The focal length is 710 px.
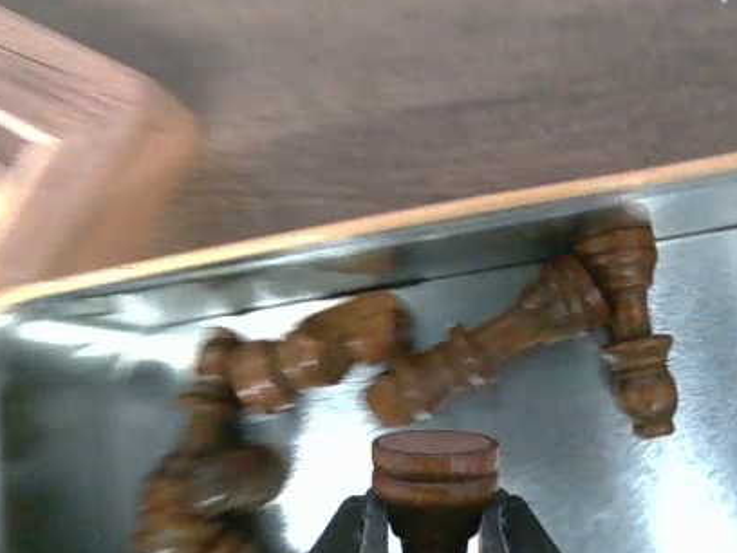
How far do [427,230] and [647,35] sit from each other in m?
0.087

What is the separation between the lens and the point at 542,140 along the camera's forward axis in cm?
17.1

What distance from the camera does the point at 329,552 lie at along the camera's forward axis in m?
0.075

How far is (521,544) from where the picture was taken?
7.5cm

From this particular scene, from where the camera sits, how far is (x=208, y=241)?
0.185m

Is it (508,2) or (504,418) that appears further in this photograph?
(508,2)

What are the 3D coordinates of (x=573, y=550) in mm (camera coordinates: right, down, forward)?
(44, 59, 149)

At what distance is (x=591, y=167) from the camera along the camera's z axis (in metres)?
0.167

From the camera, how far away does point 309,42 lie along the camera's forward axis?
7.52 inches

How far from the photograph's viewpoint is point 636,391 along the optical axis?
0.138 m

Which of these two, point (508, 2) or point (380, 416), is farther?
point (508, 2)

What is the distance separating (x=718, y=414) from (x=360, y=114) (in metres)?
0.112

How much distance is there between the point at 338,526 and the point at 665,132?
0.128 metres

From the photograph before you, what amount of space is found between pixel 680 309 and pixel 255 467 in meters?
0.100

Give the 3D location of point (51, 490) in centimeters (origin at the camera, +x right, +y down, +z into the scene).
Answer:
(-6.8, 4.6, 15.7)

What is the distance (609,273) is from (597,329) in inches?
0.81

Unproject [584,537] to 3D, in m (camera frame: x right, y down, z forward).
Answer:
(0.047, 0.057, 0.149)

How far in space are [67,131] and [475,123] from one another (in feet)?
0.322

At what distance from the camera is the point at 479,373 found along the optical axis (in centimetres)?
14.5

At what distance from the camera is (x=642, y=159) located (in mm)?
164
